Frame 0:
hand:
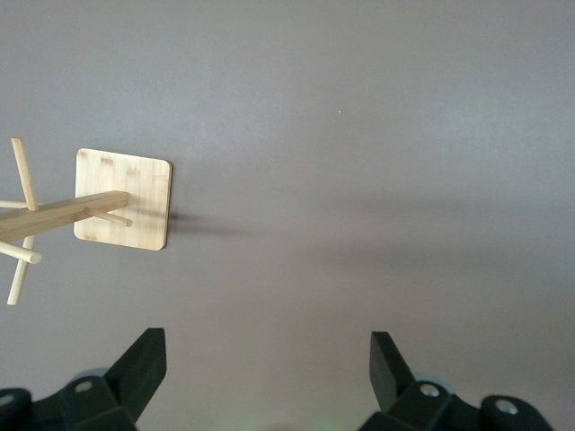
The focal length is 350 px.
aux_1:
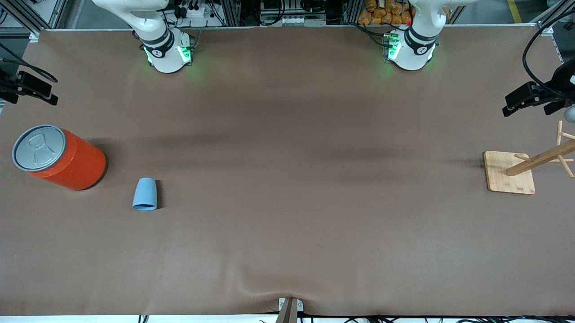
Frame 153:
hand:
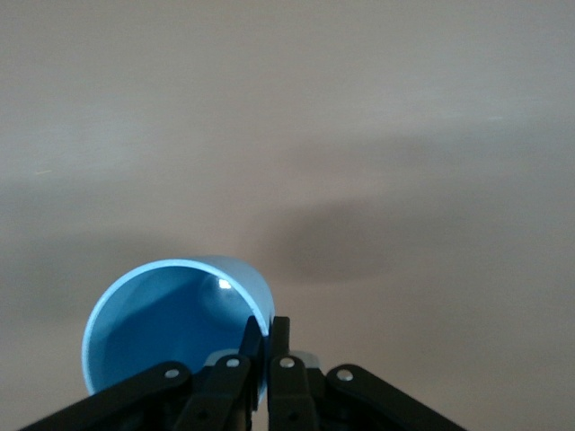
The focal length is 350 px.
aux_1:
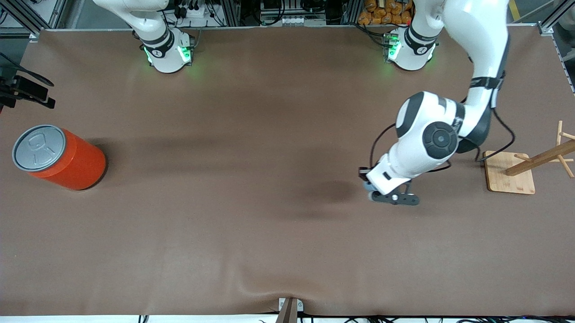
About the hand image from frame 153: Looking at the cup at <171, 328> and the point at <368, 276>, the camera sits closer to the cup at <171, 328>.
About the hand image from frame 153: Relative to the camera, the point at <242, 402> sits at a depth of 11 cm.
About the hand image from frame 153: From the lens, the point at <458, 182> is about 36 cm away.
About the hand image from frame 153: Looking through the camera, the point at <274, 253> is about 35 cm away.
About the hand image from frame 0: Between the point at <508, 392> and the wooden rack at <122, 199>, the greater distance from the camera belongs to the point at <508, 392>.
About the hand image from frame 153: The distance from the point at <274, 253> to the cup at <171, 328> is 17 cm.
